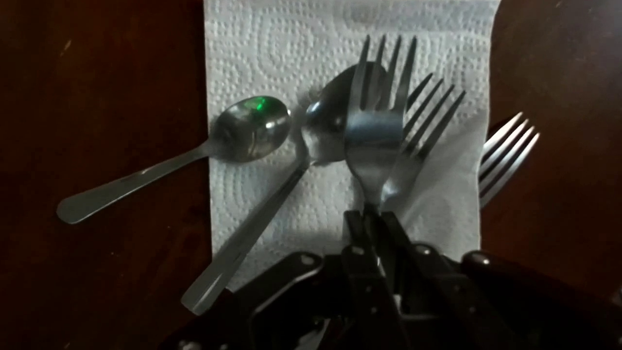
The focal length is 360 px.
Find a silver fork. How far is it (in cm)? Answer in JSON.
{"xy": [372, 135], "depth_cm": 16.3}
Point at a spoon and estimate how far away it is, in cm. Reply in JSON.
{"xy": [249, 131], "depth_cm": 17.0}
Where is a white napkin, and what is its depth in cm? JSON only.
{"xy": [284, 43], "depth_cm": 17.1}
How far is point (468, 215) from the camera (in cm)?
17.3
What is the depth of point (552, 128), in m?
0.19
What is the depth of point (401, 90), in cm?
16.7
